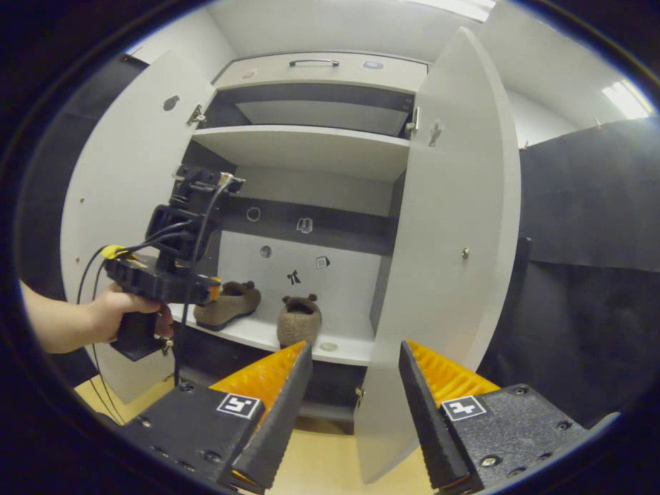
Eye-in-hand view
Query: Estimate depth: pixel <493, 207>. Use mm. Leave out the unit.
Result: 112
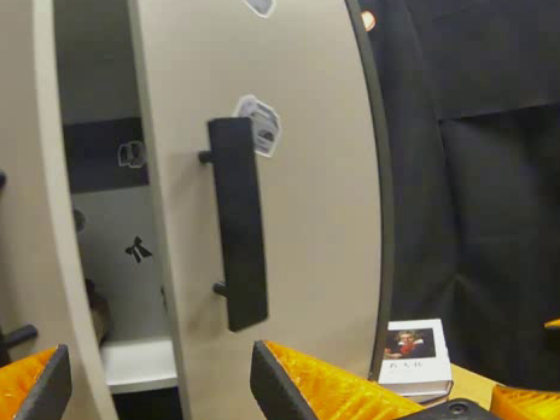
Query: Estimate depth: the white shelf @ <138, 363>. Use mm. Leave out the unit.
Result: 342
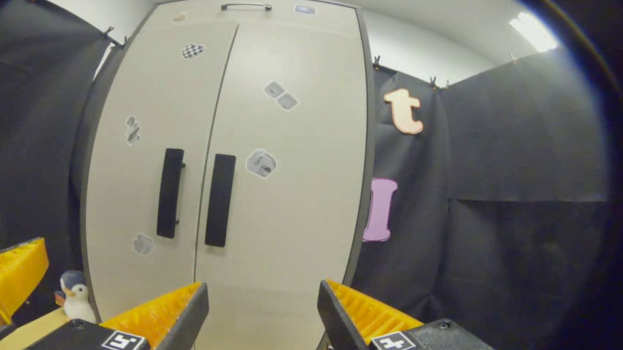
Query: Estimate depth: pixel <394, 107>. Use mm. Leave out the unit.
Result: 1107
